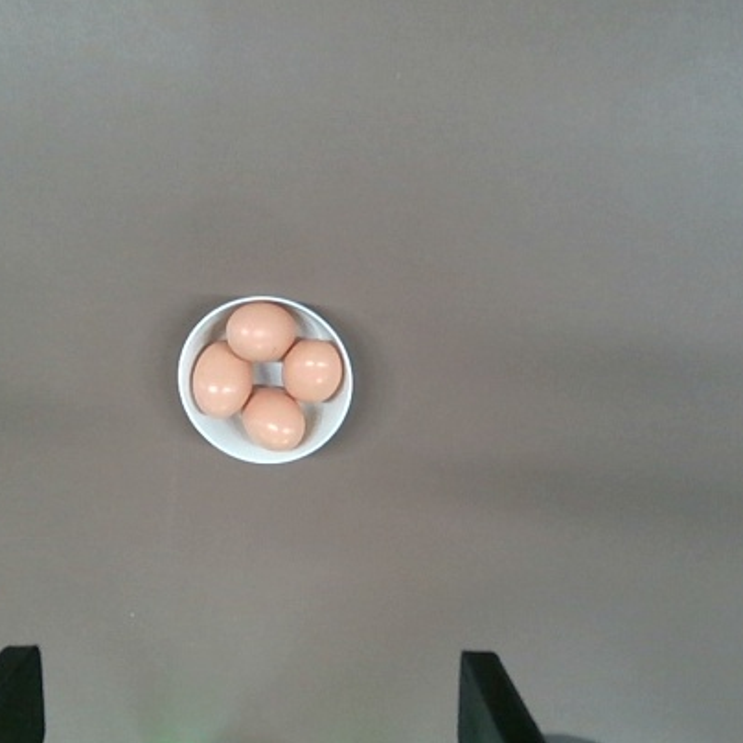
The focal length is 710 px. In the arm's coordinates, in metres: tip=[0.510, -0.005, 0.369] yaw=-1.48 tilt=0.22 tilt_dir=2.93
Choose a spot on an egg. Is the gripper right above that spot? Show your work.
Egg: pixel (223, 381)
Going straight down, the gripper lands at: (316, 335)
Error right in the picture: about -0.062 m
Error up in the picture: about -0.028 m
Picture right, in the arm's axes = (cos(yaw), sin(yaw)) = (cos(-1.48), sin(-1.48)) = (0.091, -0.996)
Picture up, in the arm's axes = (-sin(yaw), cos(yaw)) = (0.996, 0.091)
Move = error right * picture right + error up * picture up = -0.062 * (0.091, -0.996) + (-0.028) * (0.996, 0.091) = (-0.034, 0.059) m
Target = tip + move = (0.510, -0.005) + (-0.034, 0.059) = (0.476, 0.054) m
Length of the move = sqrt((-0.034)^2 + 0.059^2) = 0.068 m
Lined up (within 0.02 m)? 0.068 >= 0.02, so no
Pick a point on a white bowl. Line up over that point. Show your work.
White bowl: pixel (223, 433)
Going straight down, the gripper lands at: (316, 335)
Error right in the picture: about -0.065 m
Error up in the picture: about -0.068 m
Picture right, in the arm's axes = (cos(yaw), sin(yaw)) = (cos(-1.48), sin(-1.48)) = (0.091, -0.996)
Picture up, in the arm's axes = (-sin(yaw), cos(yaw)) = (0.996, 0.091)
Move = error right * picture right + error up * picture up = -0.065 * (0.091, -0.996) + (-0.068) * (0.996, 0.091) = (-0.074, 0.059) m
Target = tip + move = (0.510, -0.005) + (-0.074, 0.059) = (0.436, 0.054) m
Length of the move = sqrt((-0.074)^2 + 0.059^2) = 0.095 m
Lined up already (within 0.02 m)? 0.095 >= 0.02, so no
